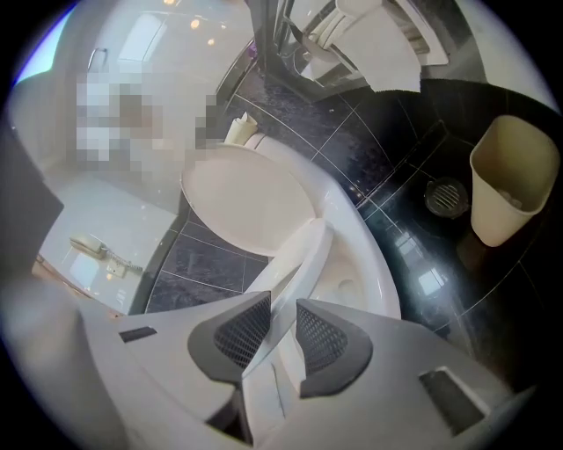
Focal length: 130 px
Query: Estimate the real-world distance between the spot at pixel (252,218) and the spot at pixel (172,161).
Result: approximately 0.482 m
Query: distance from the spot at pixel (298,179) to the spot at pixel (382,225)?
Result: approximately 0.513 m
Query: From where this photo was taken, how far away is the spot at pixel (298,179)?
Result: approximately 0.351 m
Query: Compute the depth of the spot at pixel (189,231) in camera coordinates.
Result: approximately 0.665 m
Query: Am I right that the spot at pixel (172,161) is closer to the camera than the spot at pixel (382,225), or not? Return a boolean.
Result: true
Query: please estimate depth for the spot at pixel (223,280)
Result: approximately 0.622 m
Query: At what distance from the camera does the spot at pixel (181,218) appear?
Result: approximately 0.674 m
